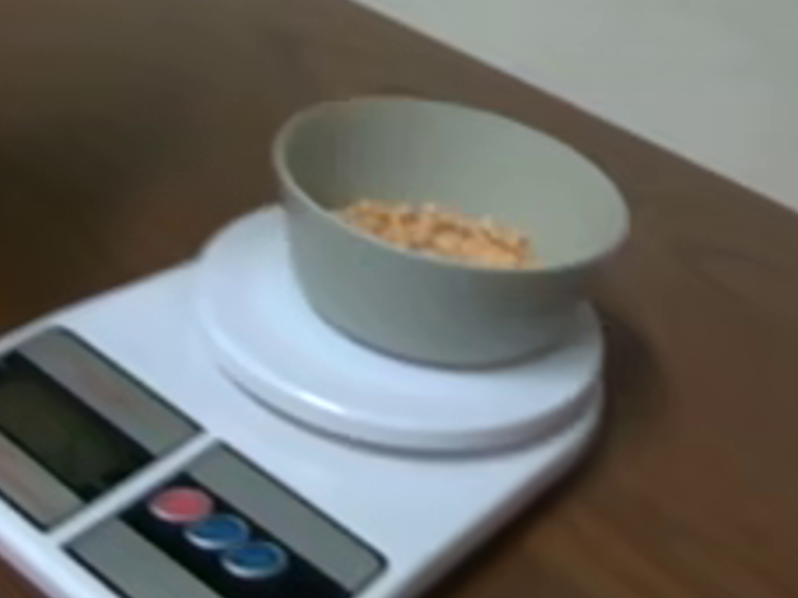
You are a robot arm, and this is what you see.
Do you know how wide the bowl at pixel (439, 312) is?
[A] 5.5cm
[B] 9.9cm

B

